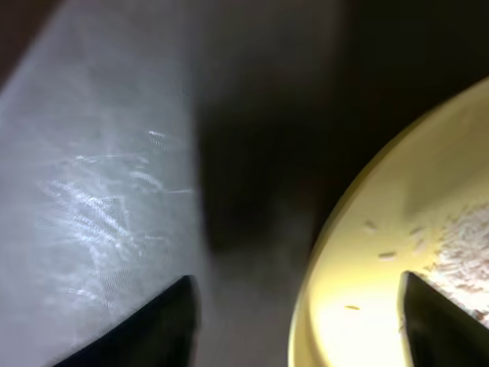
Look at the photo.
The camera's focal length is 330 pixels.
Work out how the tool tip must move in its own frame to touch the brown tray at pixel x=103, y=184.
Shift 6 centimetres left, 3 centimetres up and 2 centimetres forward.
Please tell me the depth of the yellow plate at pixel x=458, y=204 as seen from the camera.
Estimated at 10 centimetres.
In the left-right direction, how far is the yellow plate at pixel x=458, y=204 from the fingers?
It's 5 centimetres right.
